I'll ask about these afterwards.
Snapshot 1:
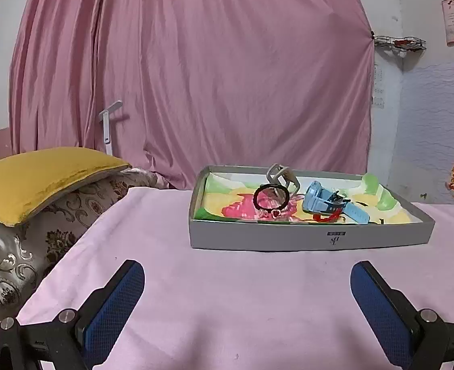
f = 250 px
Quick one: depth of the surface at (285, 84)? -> about 122.7cm
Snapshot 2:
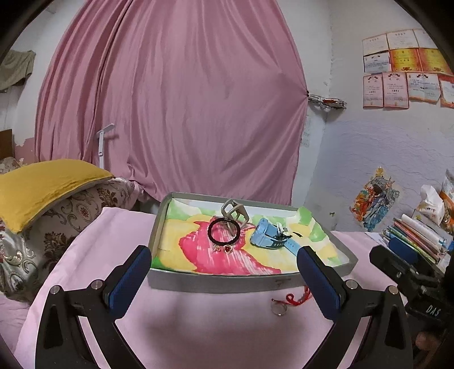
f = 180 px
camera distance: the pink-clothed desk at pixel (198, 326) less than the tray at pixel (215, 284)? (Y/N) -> Y
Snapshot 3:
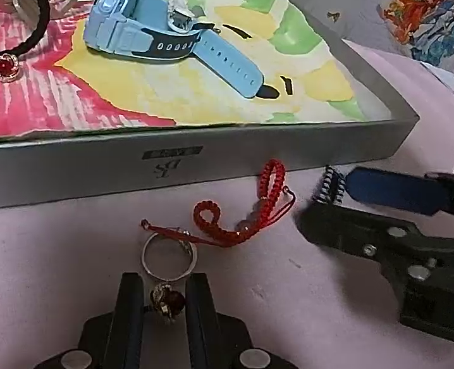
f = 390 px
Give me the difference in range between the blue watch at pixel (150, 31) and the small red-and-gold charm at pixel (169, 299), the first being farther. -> about 7.5cm
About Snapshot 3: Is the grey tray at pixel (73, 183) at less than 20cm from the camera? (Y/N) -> Y
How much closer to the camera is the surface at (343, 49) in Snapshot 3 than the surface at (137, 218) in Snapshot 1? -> 4.6cm
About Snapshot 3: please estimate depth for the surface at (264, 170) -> about 17.7cm
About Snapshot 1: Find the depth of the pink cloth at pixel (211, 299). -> about 19.7cm
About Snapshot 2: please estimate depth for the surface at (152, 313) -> about 14.3cm
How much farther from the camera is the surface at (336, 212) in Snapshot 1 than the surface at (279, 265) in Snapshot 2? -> 9.5cm
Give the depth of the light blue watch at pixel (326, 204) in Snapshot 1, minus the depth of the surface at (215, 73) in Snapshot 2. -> -65.4cm
